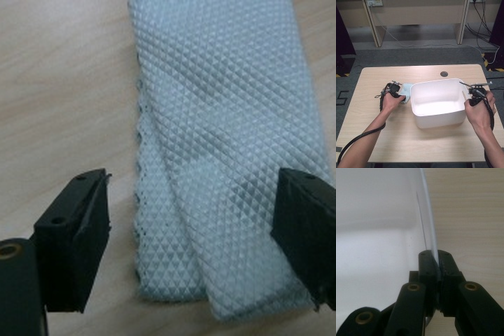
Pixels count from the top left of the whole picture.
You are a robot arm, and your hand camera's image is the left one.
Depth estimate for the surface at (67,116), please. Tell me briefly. It's 5.5 inches away.
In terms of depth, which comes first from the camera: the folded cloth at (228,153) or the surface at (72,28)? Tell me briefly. I'd say the folded cloth at (228,153).
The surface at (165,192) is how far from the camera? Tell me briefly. Close to 4.0 inches.
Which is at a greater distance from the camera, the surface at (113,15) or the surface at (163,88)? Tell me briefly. My answer is the surface at (113,15).
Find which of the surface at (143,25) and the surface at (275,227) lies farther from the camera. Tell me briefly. It would be the surface at (143,25).
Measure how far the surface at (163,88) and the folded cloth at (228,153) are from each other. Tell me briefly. Straight line: 1.4 inches.
